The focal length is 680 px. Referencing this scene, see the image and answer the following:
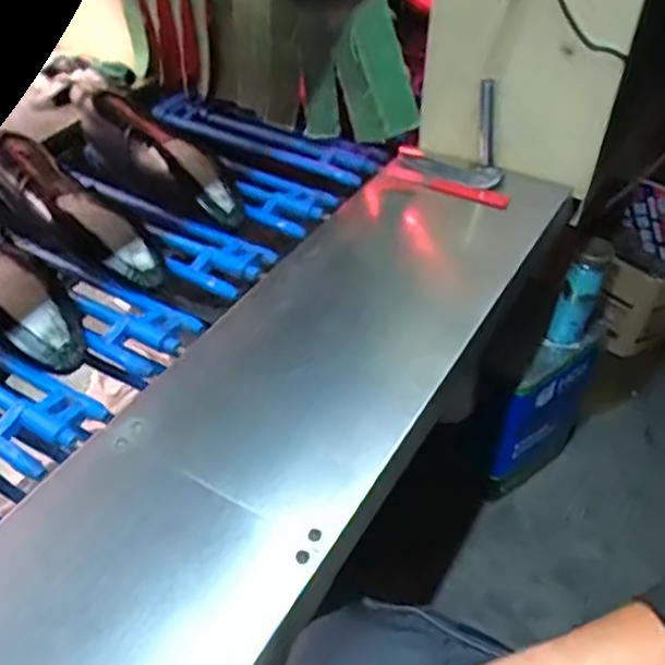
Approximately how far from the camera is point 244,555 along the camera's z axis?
1.689ft

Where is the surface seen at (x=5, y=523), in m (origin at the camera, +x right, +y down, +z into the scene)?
(-0.254, 0.149, 0.527)

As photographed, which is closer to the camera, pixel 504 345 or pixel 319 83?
pixel 319 83

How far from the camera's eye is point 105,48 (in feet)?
4.33

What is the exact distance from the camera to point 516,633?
1.34m

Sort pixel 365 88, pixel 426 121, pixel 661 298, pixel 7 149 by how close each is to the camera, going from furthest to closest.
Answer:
pixel 661 298, pixel 426 121, pixel 365 88, pixel 7 149

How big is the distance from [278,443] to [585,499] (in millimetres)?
1043

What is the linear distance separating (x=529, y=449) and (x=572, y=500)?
0.18 meters

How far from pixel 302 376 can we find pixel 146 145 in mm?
444

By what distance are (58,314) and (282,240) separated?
33.5 centimetres

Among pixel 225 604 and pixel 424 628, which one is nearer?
pixel 424 628

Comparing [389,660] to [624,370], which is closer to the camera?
[389,660]

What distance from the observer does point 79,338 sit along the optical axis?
754 mm

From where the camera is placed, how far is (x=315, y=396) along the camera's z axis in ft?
2.31

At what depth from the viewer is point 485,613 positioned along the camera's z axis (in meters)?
1.35

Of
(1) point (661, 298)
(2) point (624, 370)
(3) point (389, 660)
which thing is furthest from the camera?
(2) point (624, 370)

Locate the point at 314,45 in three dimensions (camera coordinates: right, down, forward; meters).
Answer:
(-0.027, -0.428, 1.010)

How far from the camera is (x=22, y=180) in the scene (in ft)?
2.78

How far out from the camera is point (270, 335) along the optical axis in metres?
0.70

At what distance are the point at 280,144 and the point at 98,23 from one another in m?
0.47

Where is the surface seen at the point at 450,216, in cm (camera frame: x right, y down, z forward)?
(16.8, -16.5, 96.5)

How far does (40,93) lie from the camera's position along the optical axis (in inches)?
45.80

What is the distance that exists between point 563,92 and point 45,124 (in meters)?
0.86
